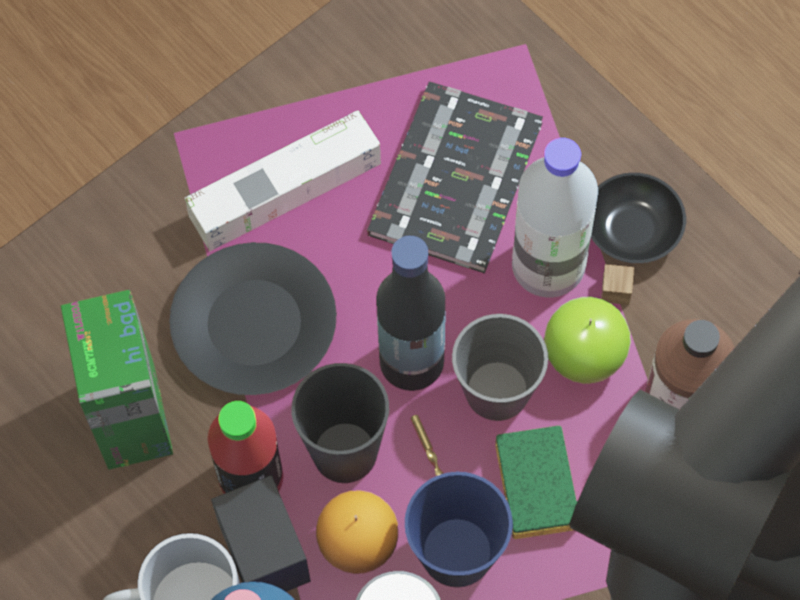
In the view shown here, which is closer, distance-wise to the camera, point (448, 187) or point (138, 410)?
point (138, 410)

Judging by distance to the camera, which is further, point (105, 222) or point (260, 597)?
point (105, 222)

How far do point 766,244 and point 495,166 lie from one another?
0.267 m

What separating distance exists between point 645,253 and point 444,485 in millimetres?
321

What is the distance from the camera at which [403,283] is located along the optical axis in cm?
167.6

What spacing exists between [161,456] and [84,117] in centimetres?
126.1

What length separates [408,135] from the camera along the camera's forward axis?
1.946 meters

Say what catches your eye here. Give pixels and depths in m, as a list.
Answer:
- cup (499, 365): 1.857 m

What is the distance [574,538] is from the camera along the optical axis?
179.2cm

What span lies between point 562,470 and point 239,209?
0.388 m

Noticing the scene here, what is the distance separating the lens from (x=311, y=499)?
181.0 cm

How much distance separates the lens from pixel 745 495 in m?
1.178

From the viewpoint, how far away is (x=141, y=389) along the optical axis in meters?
1.679

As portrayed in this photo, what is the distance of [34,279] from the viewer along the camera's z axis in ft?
6.244

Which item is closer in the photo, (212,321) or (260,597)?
(260,597)

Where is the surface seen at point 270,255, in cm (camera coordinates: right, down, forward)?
(-12.2, -4.2, 189.6)

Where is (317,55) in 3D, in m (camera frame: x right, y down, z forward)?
(-0.082, -0.242, 2.000)

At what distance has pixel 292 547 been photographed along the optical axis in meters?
1.720
